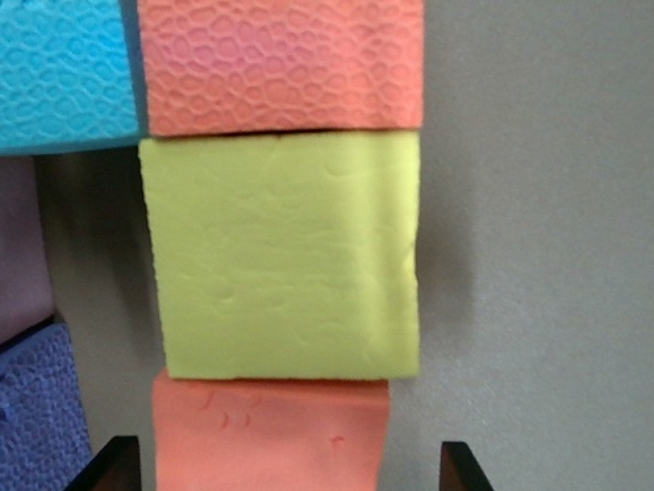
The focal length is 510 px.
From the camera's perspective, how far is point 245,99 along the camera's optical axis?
0.340ft

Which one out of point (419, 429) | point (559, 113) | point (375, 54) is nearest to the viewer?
point (375, 54)

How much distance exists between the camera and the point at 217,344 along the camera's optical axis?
0.119m

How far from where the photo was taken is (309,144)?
0.107 metres

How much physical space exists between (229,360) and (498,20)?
125 mm

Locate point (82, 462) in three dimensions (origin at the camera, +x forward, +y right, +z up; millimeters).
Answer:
(192, -95, -84)

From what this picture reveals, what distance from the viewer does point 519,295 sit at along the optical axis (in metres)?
0.171

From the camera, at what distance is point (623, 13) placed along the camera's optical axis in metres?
0.152

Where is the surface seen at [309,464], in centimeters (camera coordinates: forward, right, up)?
(12.6, -0.4, -5.5)

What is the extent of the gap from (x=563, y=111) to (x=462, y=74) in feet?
0.109

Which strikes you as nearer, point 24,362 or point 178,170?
point 178,170

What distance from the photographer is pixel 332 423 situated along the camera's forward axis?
123mm

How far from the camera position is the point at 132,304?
0.183 m

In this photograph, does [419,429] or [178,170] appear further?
[419,429]

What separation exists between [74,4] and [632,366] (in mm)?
193

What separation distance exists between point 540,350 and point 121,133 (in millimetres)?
147

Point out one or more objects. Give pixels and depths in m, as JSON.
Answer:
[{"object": "matte yellow cube", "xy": [282, 256], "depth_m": 0.113}, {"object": "small orange foam cube", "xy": [269, 479], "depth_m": 0.128}]

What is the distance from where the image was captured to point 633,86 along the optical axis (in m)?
0.156
